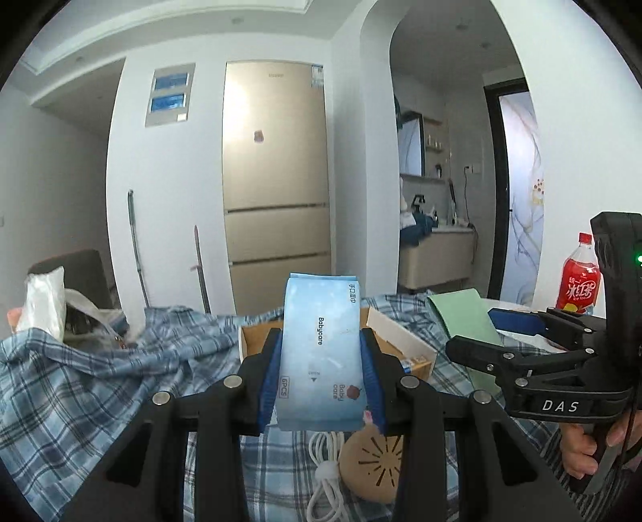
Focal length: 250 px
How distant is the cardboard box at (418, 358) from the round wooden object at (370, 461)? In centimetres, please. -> ~14.1cm
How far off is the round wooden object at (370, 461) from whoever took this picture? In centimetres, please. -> ~15.5cm
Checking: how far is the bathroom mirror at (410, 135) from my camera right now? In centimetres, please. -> ~194.7cm
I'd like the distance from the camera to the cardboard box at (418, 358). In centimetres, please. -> ~26.2cm
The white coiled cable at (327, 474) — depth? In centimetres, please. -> ~14.8cm
